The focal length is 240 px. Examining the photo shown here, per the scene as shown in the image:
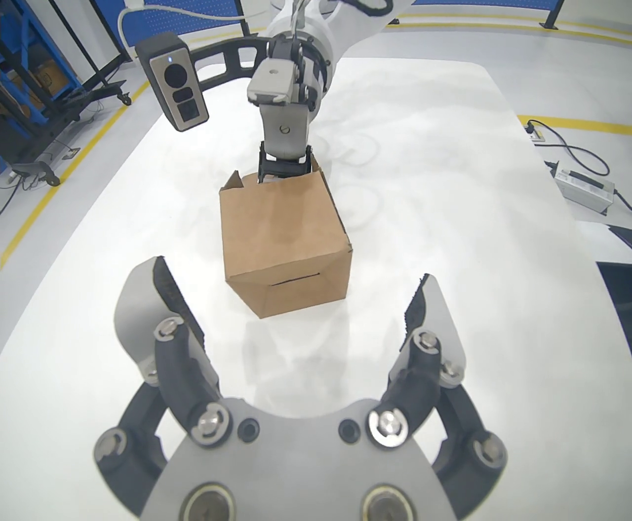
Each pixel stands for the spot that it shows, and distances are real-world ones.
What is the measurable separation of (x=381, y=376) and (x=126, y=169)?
430 mm

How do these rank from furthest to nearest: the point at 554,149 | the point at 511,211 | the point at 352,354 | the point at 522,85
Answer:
the point at 522,85 > the point at 554,149 > the point at 511,211 > the point at 352,354

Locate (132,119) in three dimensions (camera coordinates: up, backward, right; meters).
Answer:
(1.143, -1.760, -1.331)

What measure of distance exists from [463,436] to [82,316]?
1.039 ft

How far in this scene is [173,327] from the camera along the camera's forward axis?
0.255 feet

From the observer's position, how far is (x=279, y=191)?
179mm

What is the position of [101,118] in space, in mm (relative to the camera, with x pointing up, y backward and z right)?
(1244, -1868, -1695)

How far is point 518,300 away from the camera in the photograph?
20.1 centimetres

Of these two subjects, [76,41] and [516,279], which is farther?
[76,41]

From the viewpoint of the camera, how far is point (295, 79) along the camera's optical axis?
16.8cm

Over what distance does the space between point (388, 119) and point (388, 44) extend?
2304 mm

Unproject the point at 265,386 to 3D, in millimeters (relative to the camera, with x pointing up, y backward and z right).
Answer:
(-95, -184, -28)

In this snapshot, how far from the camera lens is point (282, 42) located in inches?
7.25

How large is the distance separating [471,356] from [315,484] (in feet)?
0.617

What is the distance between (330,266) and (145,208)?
270 mm

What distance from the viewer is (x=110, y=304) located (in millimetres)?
233

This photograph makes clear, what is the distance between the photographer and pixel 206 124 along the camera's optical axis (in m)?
0.386

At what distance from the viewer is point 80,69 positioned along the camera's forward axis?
214.3 cm

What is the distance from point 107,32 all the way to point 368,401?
4.153 metres

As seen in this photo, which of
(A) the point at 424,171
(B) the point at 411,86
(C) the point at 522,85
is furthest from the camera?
(C) the point at 522,85

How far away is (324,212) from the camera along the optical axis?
165 mm

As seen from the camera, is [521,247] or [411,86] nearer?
[521,247]
